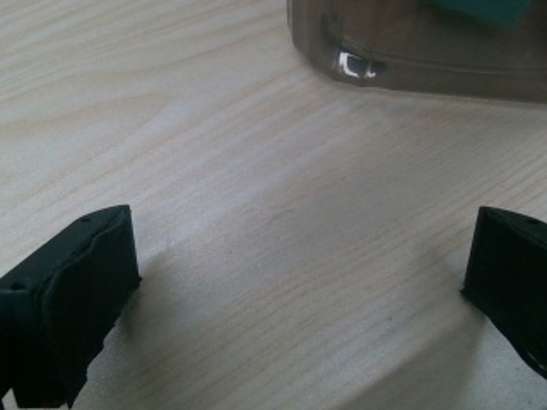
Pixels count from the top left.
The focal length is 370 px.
distance from camera to pixel (503, 35), in centimeters?
Answer: approx. 14.3 cm
Range to pixel (185, 255), in centimeters?
Answer: approx. 10.7 cm
the depth at pixel (224, 371), in centimeters?
Answer: approx. 9.4 cm
Which one's nearer, pixel (505, 269) or pixel (204, 231)?
Answer: pixel (505, 269)
What is the depth value of pixel (270, 386), in centimeters?
Answer: approx. 9.2 cm
camera to pixel (40, 26) distance pls
I need it in centimeters.
Answer: approx. 14.7 cm
How far is pixel (270, 386) located from pixel (185, 255), in centimeters?
Answer: approx. 4.2 cm
